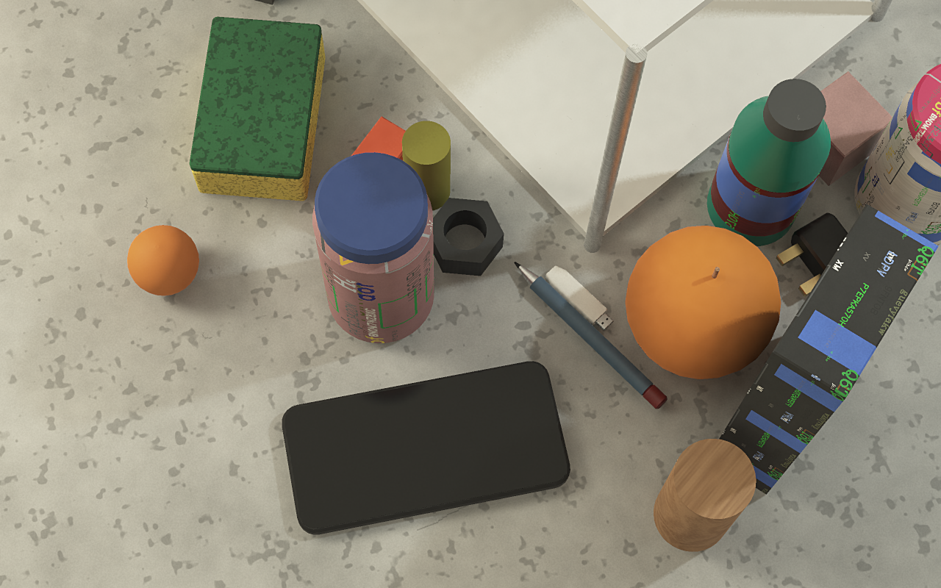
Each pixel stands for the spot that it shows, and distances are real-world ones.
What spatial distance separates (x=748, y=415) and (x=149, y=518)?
326 mm

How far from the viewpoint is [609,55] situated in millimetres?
934

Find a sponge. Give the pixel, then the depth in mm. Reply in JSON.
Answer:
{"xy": [258, 109], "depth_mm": 885}

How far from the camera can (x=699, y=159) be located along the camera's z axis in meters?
0.919

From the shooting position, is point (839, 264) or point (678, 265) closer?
point (839, 264)

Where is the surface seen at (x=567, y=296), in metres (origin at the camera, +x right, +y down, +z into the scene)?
(0.056, 0.001, 0.879)

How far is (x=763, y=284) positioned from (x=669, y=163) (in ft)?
0.406

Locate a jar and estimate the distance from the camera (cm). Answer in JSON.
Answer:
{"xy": [376, 246], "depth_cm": 75.3}

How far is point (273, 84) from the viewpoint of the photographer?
2.924 ft

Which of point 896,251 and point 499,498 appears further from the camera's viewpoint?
point 499,498

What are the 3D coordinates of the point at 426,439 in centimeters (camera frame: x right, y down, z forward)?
(-2.4, 8.0, 84.6)

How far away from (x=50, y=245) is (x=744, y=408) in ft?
1.344

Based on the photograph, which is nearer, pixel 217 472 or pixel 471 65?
pixel 217 472

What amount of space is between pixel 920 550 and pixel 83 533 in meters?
0.453

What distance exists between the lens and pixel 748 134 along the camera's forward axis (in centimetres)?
81.5

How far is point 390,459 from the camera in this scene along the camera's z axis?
84.1cm

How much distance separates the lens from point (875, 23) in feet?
3.131

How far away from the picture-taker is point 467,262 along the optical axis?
2.862 feet

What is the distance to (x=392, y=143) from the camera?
89.6 centimetres
